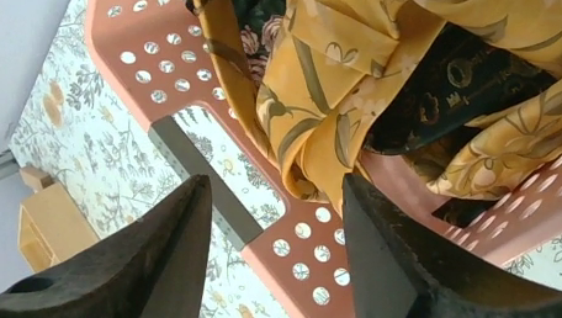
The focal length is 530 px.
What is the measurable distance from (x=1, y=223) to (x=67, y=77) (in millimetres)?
425

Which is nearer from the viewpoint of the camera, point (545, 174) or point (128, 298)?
point (128, 298)

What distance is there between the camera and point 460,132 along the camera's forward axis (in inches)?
7.72

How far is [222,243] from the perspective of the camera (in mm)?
455

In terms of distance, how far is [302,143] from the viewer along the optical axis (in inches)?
8.29

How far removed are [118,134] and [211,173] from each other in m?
0.263

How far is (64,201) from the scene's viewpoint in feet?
2.213

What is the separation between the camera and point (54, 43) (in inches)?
20.45

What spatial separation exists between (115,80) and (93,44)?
0.023 metres

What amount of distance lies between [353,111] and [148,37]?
0.157 metres

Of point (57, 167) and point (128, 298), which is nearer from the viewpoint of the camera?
point (128, 298)

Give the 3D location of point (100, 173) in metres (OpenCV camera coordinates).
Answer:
(-0.195, 0.015, 0.577)

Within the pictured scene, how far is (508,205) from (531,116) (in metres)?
0.038

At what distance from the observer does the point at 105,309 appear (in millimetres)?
64

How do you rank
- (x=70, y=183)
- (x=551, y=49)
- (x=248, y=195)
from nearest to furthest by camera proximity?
(x=551, y=49) → (x=248, y=195) → (x=70, y=183)

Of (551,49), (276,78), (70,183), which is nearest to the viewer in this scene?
(551,49)

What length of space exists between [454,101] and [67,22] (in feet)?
1.331

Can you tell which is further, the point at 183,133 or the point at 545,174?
the point at 183,133

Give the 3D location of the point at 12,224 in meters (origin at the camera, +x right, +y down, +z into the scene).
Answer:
(-0.426, 0.104, 0.850)

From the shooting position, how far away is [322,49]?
184mm

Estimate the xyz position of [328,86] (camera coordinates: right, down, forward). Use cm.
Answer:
(1.7, -2.6, 18.9)

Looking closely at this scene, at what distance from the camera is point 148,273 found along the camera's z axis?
0.275 ft

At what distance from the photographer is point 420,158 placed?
0.205 meters
